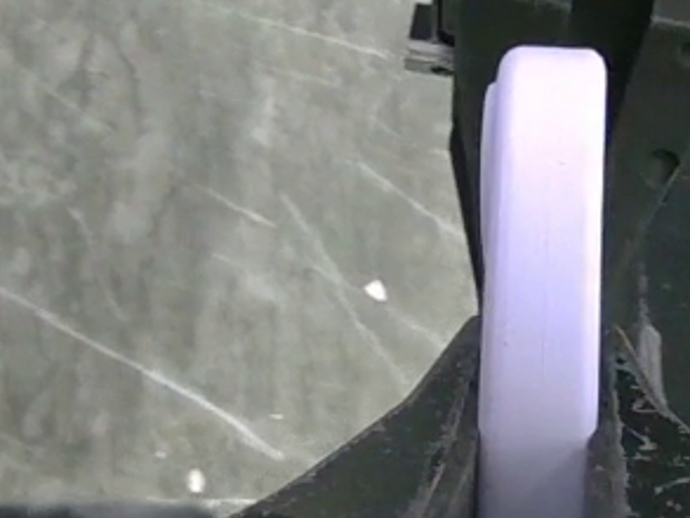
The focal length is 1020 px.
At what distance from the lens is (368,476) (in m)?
0.090

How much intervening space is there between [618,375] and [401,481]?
36 millimetres

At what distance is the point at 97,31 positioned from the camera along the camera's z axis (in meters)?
0.433

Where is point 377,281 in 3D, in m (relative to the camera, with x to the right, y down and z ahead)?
(0.016, 0.009, 0.442)

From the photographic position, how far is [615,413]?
102mm

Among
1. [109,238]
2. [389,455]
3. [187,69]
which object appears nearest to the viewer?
[389,455]

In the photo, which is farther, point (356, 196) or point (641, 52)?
point (356, 196)

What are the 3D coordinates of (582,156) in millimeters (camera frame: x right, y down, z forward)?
(27, -11, 111)

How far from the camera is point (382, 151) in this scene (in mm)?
466

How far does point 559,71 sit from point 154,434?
30.0 cm

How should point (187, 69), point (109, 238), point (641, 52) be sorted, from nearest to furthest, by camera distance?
point (641, 52)
point (109, 238)
point (187, 69)

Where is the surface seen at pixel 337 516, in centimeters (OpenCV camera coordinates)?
(0.0, 2.0, 8.1)

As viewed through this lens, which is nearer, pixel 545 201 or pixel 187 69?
pixel 545 201

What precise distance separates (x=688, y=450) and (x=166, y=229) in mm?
341

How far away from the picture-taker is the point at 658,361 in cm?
47.9

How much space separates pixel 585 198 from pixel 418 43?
0.534 ft

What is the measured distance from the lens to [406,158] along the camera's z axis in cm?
46.9

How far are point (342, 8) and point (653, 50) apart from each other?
0.315m

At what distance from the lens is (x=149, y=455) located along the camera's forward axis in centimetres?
38.6

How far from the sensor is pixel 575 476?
99 millimetres

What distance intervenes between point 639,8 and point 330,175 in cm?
27.0

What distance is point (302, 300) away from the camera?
0.427 meters
